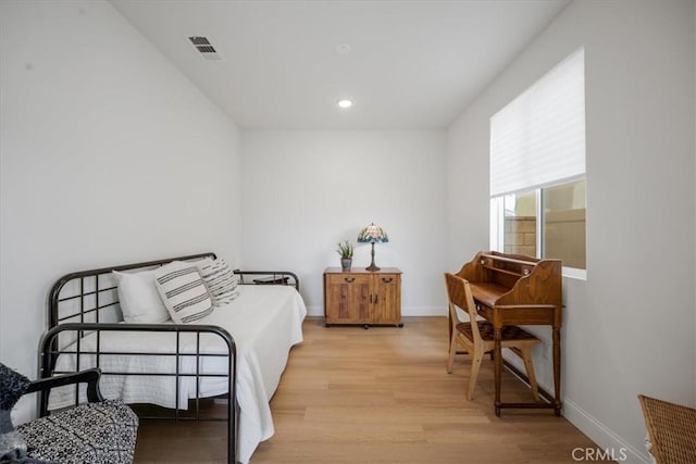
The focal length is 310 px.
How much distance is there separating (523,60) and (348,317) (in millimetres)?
2982

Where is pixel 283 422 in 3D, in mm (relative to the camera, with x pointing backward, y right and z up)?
(-1872, -392, -1153)

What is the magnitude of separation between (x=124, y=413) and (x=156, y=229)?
59.9 inches

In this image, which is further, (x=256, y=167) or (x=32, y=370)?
(x=256, y=167)

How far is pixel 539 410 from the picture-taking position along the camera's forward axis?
6.52 ft

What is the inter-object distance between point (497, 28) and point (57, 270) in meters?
2.98

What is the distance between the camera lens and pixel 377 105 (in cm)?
334

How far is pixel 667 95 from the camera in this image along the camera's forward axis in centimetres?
132

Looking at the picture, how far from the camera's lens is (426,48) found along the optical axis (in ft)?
7.51

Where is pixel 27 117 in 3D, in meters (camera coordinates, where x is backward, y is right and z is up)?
(-1.42, -1.47, 0.52)

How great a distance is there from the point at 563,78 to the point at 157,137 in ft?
9.37

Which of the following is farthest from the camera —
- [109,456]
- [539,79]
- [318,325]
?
[318,325]

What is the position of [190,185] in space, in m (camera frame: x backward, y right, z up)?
(-2.85, -1.45, 0.43)

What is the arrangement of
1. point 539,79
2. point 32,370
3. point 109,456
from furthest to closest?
1. point 539,79
2. point 32,370
3. point 109,456

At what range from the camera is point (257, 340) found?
1.73 metres

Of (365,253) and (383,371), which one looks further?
(365,253)

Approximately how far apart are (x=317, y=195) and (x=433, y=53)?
227cm

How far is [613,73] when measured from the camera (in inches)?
61.3

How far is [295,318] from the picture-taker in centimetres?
290

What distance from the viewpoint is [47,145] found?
150 cm

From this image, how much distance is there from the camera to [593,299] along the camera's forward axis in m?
1.70

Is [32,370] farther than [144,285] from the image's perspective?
No

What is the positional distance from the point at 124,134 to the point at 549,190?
2936 mm
